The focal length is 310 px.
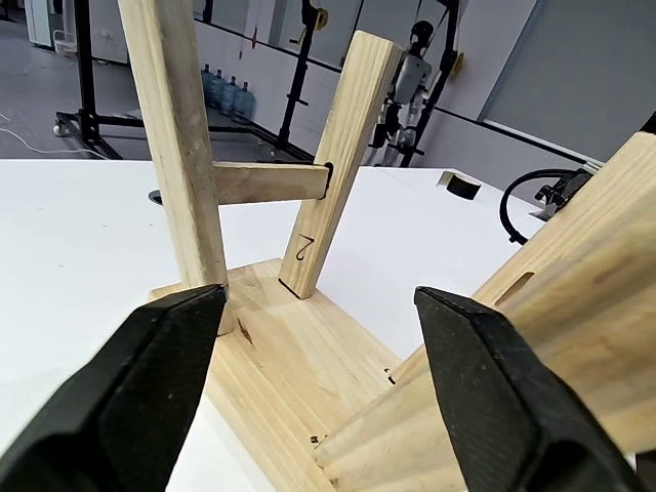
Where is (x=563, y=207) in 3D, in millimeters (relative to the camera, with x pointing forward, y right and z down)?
(188, 142, -37)

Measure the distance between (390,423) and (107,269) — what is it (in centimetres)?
27.8

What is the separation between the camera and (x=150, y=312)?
71 millimetres

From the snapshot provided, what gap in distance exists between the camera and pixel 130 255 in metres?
0.30

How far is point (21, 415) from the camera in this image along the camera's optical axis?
171 millimetres

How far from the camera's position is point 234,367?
0.21m

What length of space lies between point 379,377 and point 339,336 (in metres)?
0.05

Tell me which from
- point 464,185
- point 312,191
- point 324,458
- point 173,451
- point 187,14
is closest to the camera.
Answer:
point 173,451

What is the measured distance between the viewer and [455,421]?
7.3 cm

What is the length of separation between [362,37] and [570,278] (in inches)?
7.83

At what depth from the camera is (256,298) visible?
281mm

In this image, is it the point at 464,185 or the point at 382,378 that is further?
the point at 464,185

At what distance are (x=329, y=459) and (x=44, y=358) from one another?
194 mm

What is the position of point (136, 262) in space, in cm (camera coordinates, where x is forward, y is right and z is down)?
(30.0, -18.4, -0.5)

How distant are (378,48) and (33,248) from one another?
324 millimetres

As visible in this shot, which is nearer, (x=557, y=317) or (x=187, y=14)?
(x=557, y=317)

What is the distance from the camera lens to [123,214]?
0.36m

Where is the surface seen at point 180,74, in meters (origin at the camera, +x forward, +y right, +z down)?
(0.133, -0.063, -0.083)

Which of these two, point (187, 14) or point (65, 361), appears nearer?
point (187, 14)

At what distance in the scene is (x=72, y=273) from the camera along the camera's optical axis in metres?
0.27

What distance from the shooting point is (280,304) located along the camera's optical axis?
11.26 inches

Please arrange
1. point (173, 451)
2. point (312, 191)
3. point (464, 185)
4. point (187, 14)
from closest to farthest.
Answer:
point (173, 451) → point (187, 14) → point (312, 191) → point (464, 185)

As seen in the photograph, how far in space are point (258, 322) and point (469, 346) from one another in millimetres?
212
